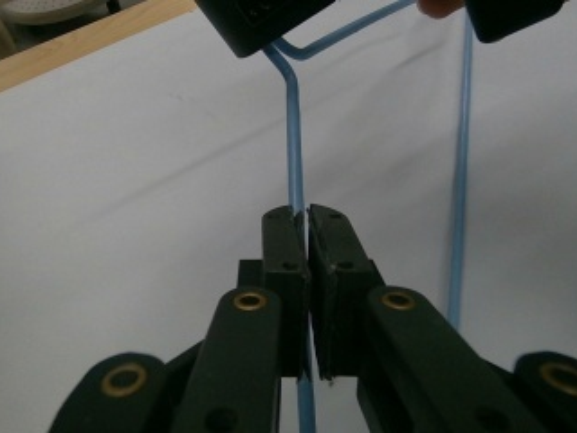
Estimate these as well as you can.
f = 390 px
how much farther the spot at (442, 89) is than the spot at (172, 280) (centimetres): 5.5
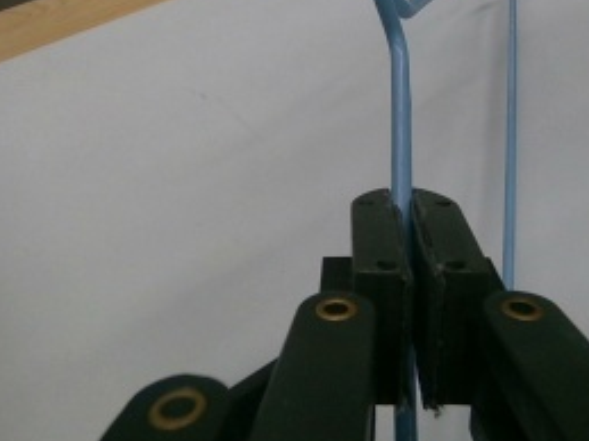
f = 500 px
how much farther the spot at (158, 51) is than the spot at (37, 317) (centimetres): 8.5
